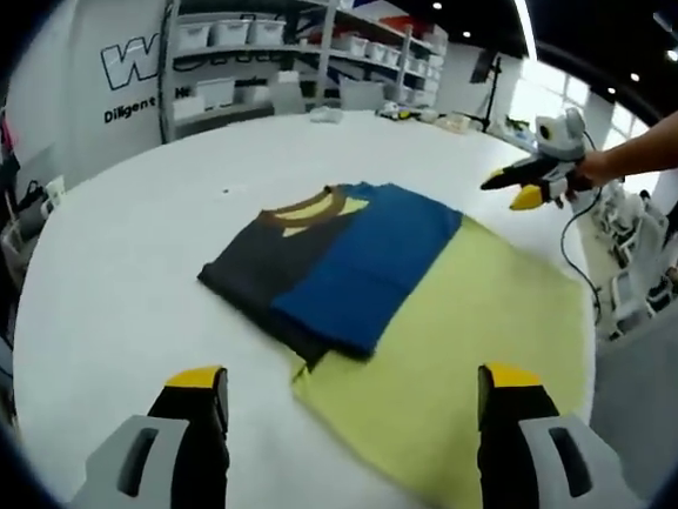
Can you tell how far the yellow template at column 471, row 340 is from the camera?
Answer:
19.6 centimetres.
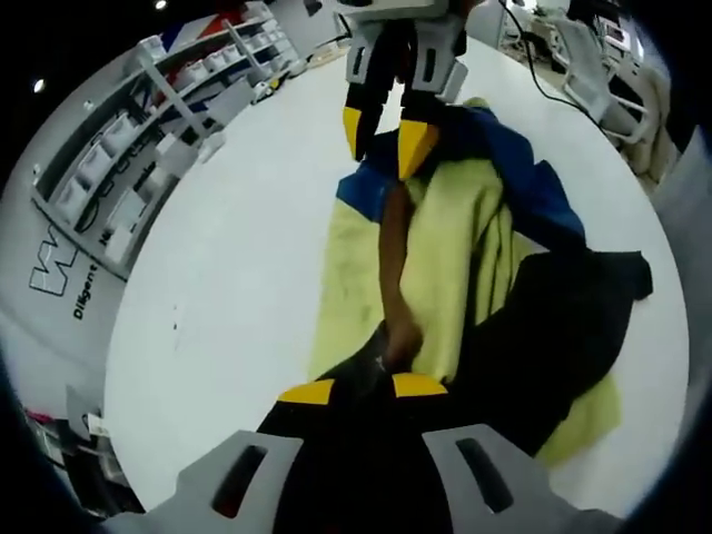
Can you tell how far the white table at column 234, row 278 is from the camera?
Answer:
23.7 centimetres.
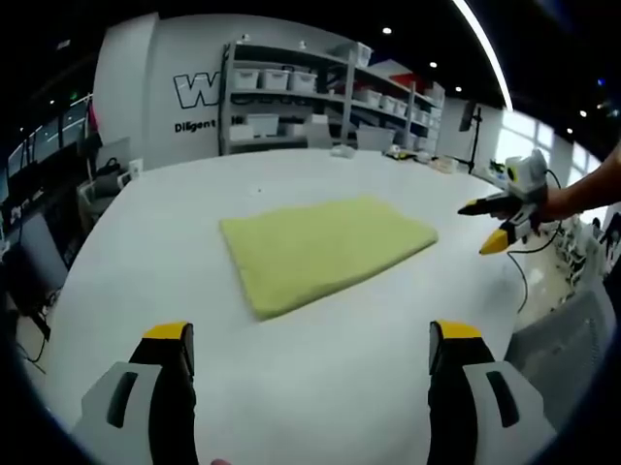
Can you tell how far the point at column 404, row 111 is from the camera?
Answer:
290.3 centimetres.
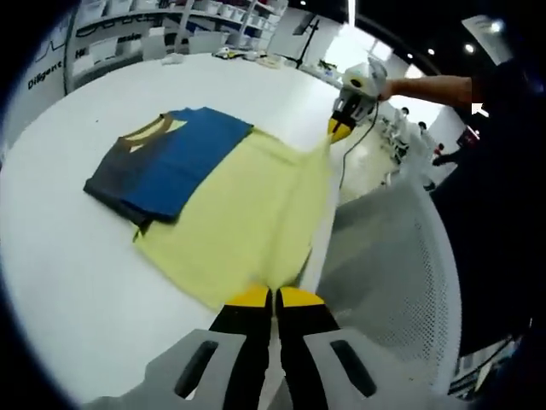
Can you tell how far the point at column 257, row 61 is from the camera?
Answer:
109.5 centimetres.
